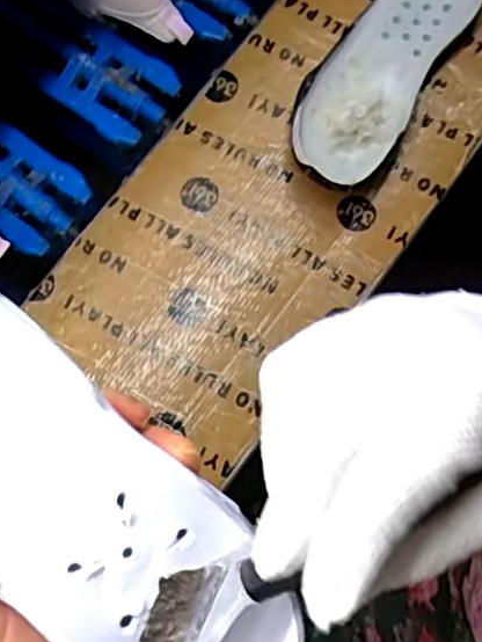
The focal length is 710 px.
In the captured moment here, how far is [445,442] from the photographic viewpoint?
20.9 cm

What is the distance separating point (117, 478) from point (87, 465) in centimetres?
1.4

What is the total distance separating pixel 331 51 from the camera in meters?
0.62

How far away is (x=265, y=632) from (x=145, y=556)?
0.194 feet

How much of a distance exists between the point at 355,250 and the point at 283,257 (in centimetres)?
6.2

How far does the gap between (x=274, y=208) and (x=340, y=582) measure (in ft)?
1.45

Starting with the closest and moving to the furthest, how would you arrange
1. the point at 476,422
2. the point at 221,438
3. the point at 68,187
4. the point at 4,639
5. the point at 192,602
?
1. the point at 476,422
2. the point at 4,639
3. the point at 192,602
4. the point at 221,438
5. the point at 68,187

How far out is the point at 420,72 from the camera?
62.8 cm

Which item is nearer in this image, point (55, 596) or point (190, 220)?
point (55, 596)

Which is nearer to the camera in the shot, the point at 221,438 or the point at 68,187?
the point at 221,438

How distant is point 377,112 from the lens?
2.024 feet

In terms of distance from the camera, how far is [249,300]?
24.02 inches

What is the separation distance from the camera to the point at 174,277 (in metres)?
0.62

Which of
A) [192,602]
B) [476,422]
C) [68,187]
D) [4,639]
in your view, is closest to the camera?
[476,422]

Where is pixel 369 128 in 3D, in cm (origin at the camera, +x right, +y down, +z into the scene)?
(10.8, -16.3, 60.0)

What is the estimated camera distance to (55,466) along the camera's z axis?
0.26 metres

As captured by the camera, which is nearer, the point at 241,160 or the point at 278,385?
the point at 278,385

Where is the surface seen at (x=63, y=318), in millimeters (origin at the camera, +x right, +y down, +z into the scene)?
(-152, -3, 601)

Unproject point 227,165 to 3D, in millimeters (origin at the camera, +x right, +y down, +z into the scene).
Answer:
(-12, -140, 635)

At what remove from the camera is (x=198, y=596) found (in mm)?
269

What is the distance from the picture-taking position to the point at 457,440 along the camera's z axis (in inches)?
8.21

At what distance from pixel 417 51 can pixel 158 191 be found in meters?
0.26

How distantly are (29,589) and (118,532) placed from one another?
3.8cm
